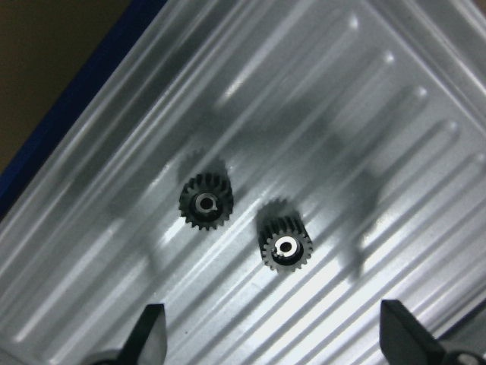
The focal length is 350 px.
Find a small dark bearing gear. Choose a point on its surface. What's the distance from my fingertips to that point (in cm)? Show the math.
Where the fingertips would meet: at (270, 309), depth ≈ 16.0 cm
Small dark bearing gear: at (206, 197), depth ≈ 13.9 cm
Forward = object depth - fingertip depth = 13.9 - 16.0 = -2.1 cm
Right of the fingertips ≈ -2.7 cm
Down from the fingertips ≈ -5.2 cm
Distance = √(forward² + right² + down²) = √((-2.1)² + (-2.7)² + (-5.2)²) = 6.2 cm
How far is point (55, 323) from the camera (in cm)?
16.4
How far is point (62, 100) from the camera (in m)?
0.139
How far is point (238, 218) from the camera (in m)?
0.151
